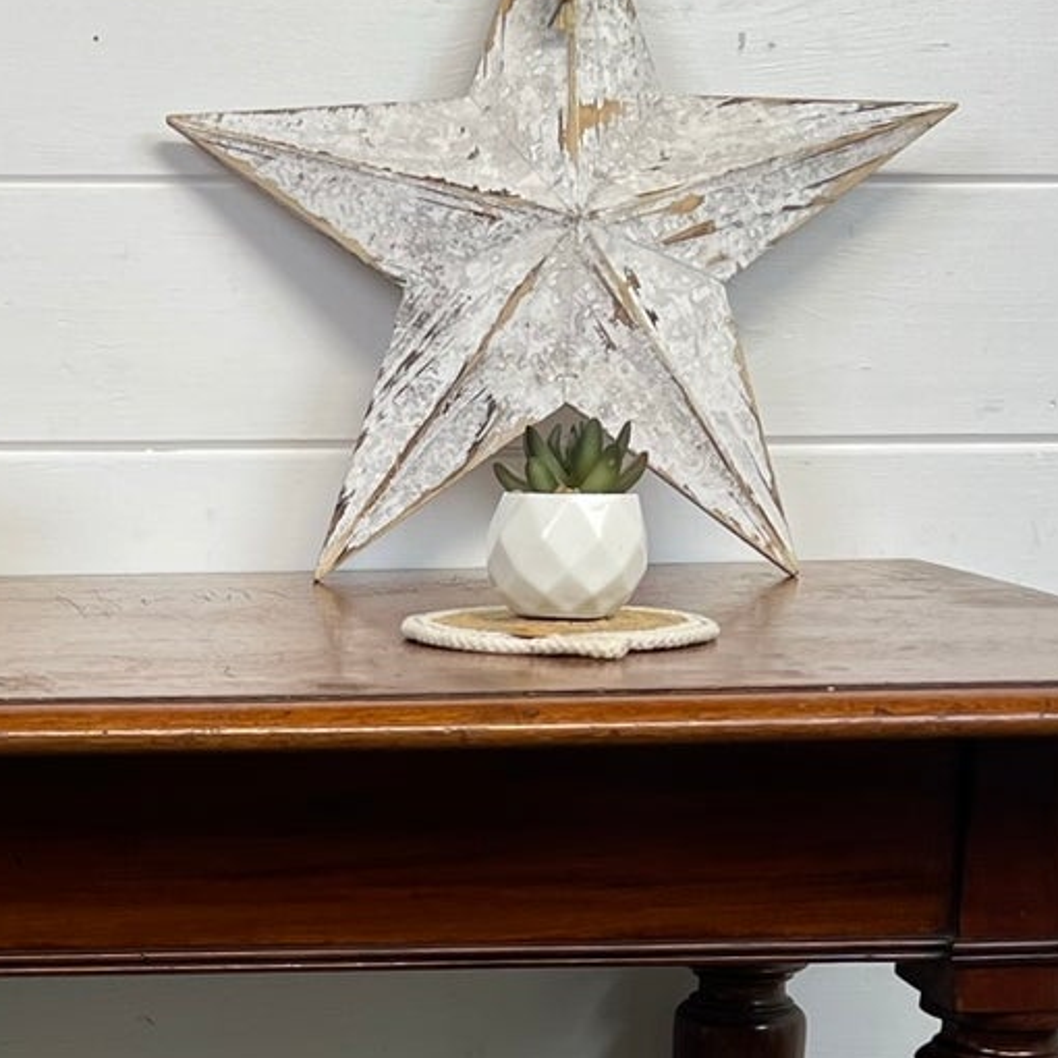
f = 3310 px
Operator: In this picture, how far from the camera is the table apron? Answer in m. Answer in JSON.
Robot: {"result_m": 1.37}
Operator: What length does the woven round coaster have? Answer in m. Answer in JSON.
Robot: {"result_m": 0.14}
